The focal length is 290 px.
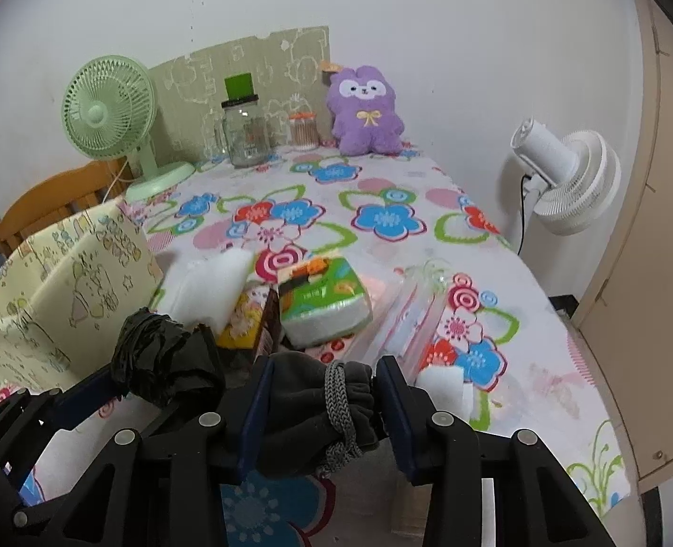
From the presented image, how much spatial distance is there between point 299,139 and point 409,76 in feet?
0.966

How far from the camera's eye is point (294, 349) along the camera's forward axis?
18.0 cm

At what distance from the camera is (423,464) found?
2.41 inches

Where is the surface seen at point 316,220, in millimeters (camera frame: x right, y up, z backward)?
(-23, 60, -324)

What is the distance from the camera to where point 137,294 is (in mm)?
212

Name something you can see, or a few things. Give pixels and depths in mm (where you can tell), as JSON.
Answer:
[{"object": "white folded sock", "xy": [444, 387], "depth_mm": 142}, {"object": "black bag", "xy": [162, 359], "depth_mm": 112}, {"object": "purple plush", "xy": [366, 113], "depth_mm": 477}, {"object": "clear plastic sleeve", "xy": [413, 311]}, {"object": "white soft pack", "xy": [214, 283], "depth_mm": 171}, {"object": "white fan", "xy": [564, 174]}]

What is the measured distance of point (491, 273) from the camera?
234 millimetres

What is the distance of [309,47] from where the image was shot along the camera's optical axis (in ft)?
1.605

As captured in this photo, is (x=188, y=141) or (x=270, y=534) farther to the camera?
(x=188, y=141)

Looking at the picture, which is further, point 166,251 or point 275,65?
point 275,65

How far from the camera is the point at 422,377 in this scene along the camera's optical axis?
0.152m

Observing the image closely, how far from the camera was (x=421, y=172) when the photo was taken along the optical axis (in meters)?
0.428

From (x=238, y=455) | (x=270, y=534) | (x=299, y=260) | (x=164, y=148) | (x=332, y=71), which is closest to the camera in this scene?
(x=238, y=455)

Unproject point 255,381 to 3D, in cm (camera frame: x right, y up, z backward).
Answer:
(-2.8, -3.8, -9.5)

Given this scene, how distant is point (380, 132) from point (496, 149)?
1.254ft

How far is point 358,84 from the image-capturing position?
0.483 metres

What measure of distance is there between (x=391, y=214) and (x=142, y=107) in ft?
1.514

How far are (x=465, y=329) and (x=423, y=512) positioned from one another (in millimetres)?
131
